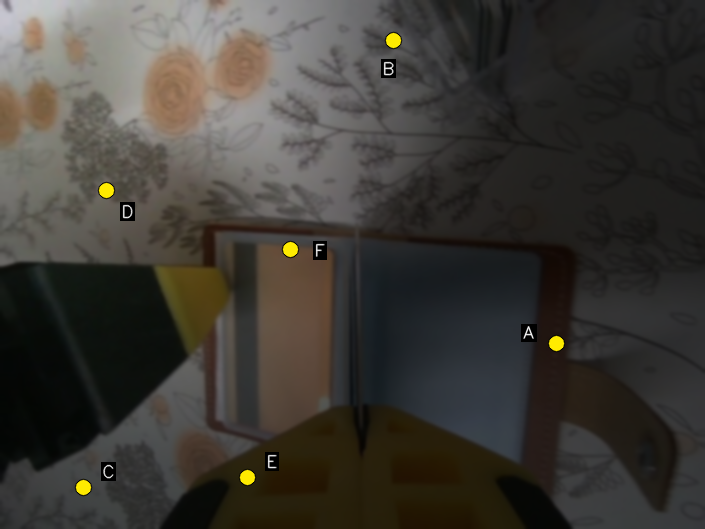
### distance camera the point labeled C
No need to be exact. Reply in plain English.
Its depth is about 28 centimeters.

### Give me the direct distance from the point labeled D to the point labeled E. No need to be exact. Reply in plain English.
Straight line: 23 centimeters.

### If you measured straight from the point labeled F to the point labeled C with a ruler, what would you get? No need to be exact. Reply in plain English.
Around 24 centimeters.

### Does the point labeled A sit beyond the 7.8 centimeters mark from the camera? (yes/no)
yes

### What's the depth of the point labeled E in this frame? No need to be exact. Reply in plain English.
That's 6 centimeters.

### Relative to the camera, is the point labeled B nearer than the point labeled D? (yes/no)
yes

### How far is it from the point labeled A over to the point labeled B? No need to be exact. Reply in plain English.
Approximately 13 centimeters.

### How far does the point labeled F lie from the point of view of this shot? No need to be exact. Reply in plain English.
18 centimeters or so.

